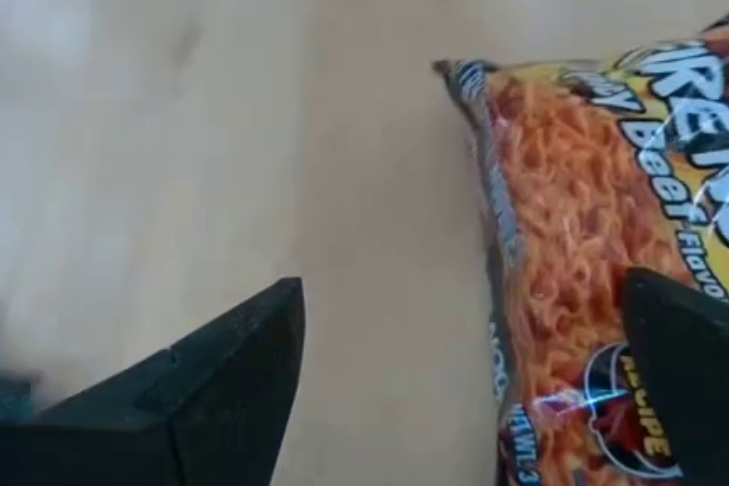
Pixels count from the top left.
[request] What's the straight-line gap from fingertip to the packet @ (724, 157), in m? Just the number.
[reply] 0.067
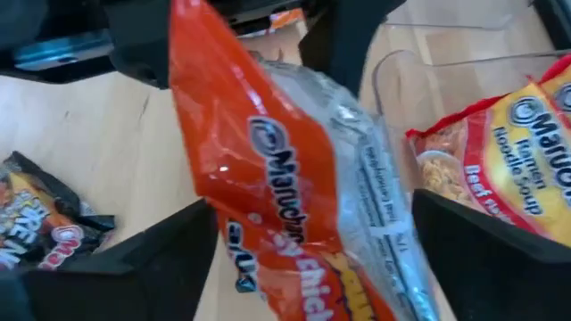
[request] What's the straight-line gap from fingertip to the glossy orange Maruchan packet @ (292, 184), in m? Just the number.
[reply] 0.031
